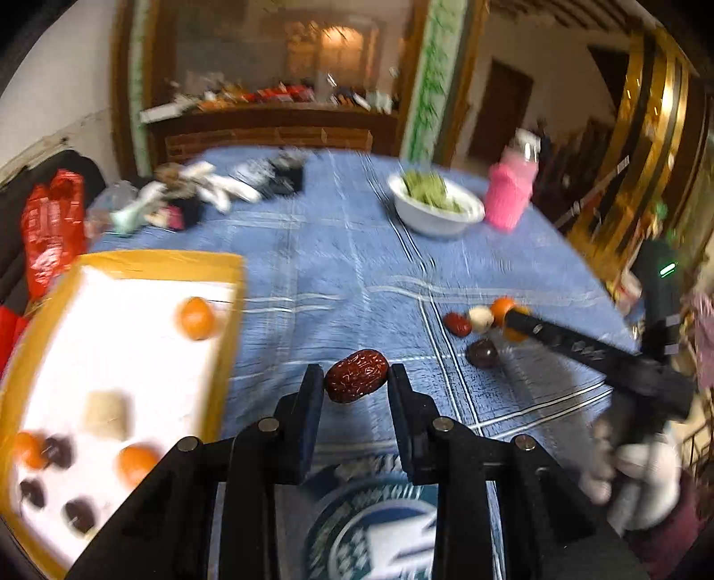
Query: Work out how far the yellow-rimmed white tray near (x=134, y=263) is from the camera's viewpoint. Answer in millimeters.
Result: 221 mm
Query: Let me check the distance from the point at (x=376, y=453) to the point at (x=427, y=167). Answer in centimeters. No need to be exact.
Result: 64 cm
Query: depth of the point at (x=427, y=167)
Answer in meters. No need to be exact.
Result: 0.61 m
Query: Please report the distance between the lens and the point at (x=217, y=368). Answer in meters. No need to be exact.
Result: 0.16 m
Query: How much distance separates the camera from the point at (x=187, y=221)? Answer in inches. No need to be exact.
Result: 12 in
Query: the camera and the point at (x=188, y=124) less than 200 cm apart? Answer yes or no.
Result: yes
